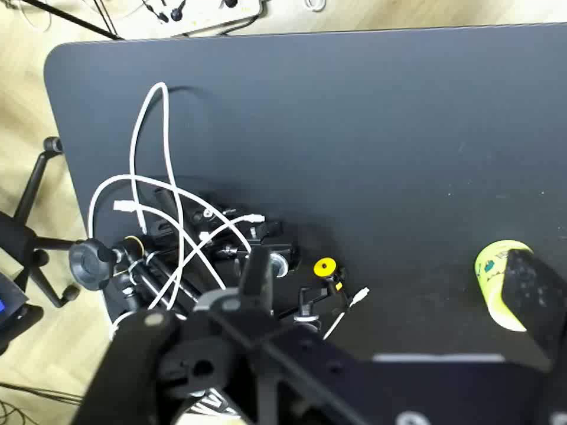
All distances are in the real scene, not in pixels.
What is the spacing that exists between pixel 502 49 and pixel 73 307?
207.2 centimetres

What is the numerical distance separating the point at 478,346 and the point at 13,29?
1.858m

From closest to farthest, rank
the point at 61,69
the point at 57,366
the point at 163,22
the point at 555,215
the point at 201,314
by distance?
the point at 201,314 → the point at 555,215 → the point at 61,69 → the point at 163,22 → the point at 57,366

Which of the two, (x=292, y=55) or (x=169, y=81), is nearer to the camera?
(x=292, y=55)

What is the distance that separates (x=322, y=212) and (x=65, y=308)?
1.832 m

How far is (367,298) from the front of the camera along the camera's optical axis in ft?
2.258

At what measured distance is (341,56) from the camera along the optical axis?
553 millimetres

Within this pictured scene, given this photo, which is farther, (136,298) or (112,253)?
(136,298)

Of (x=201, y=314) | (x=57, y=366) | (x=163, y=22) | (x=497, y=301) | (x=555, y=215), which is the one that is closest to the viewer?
(x=201, y=314)

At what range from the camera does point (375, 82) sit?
556 millimetres

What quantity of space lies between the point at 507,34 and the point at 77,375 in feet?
7.878

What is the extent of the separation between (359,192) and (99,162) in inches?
15.89

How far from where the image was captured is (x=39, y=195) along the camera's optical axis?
1885mm

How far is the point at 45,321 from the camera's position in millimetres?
2130

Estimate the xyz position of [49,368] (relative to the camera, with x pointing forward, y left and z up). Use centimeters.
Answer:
(225.7, 117.4, -78.6)

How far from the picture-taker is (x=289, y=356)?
0.288 ft

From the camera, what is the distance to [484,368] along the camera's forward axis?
92 mm

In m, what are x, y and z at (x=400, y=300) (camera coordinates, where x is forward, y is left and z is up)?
(0.678, -0.187, -0.141)

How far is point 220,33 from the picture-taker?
1.404m

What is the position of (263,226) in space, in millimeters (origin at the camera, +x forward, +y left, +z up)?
(640, 29, -21)

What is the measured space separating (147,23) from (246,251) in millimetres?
1135

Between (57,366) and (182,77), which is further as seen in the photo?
(57,366)

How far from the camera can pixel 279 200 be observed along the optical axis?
0.650 meters
